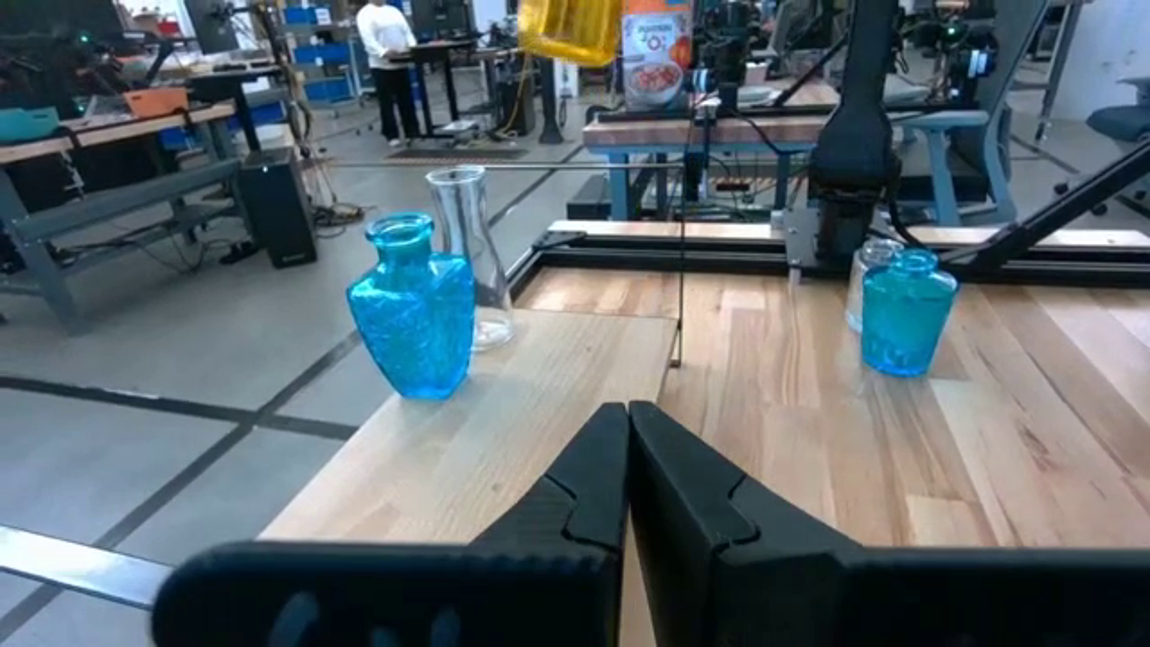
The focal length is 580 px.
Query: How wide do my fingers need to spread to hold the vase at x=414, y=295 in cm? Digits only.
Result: 8.7
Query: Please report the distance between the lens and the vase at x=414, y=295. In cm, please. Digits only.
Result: 38.5
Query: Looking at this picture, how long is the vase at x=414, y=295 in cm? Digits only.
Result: 13.0
